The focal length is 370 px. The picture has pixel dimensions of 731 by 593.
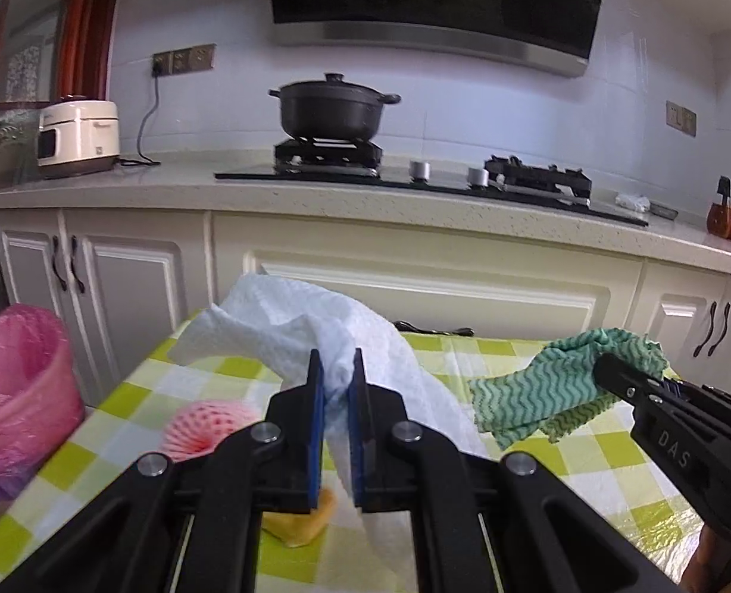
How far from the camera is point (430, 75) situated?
0.91m

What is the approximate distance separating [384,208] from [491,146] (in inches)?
26.84

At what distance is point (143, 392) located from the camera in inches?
14.00

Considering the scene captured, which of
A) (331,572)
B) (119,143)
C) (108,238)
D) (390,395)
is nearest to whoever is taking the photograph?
(390,395)

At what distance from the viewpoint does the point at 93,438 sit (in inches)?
10.75

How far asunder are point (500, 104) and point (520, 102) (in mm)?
68

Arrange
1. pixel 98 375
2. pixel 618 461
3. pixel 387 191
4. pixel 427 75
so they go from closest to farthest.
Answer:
pixel 618 461 → pixel 387 191 → pixel 98 375 → pixel 427 75

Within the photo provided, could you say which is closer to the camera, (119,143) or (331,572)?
(331,572)

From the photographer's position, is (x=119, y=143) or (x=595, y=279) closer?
(x=595, y=279)

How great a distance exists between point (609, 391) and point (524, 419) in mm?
53

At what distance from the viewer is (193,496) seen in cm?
6.3

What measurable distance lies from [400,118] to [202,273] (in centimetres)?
72.2

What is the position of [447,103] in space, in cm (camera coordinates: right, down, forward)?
(24.7, -55.0, 93.5)

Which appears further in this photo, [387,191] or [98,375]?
[98,375]

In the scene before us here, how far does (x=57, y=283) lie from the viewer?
62.2cm

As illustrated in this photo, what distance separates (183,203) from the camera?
0.50 m

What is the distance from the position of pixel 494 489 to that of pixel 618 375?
144 millimetres

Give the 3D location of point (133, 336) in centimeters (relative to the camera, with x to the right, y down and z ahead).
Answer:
(-48.1, 9.3, 65.4)

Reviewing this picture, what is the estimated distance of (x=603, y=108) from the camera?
87.7 centimetres

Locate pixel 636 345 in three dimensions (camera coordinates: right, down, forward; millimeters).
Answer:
(156, 31, 168)

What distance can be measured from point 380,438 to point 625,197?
1.13m

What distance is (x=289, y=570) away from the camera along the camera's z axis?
0.20m

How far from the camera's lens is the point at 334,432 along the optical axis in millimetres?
114
